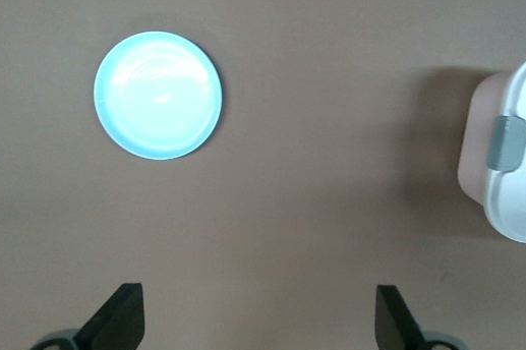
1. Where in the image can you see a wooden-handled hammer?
I can't spot any wooden-handled hammer.
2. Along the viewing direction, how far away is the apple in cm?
This photo doesn't show any apple.
